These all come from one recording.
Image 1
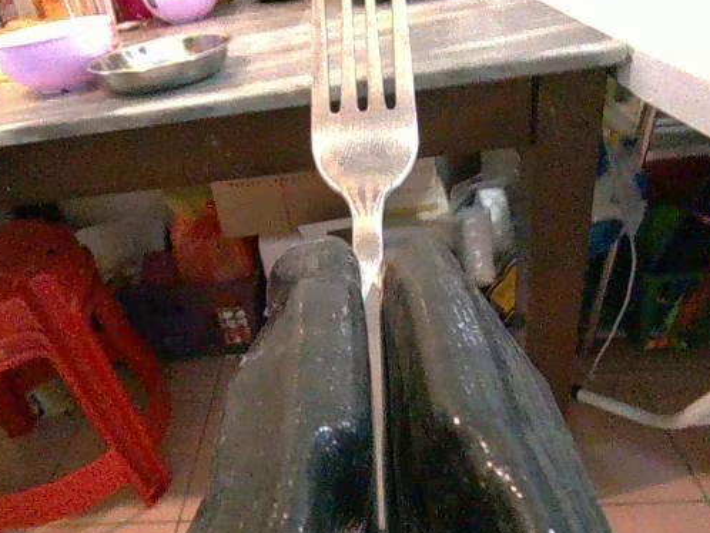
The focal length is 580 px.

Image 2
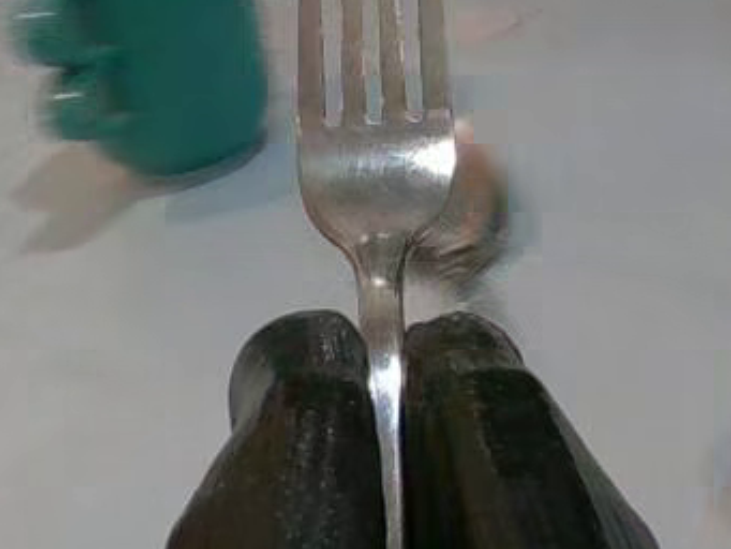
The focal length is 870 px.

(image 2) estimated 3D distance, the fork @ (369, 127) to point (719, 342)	0.111 meters.
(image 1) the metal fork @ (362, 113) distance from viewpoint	0.123 meters.
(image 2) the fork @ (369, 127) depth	0.126 meters.
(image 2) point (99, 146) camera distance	0.302 meters.
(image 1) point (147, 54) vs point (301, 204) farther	Point (301, 204).
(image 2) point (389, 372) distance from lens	0.100 meters.
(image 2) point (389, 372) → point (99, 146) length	0.231 meters.
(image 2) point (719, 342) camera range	0.197 meters.
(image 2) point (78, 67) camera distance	0.278 meters.
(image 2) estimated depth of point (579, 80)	0.329 meters.
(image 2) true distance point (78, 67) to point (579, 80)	0.179 meters.
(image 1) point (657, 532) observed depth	0.887 meters.
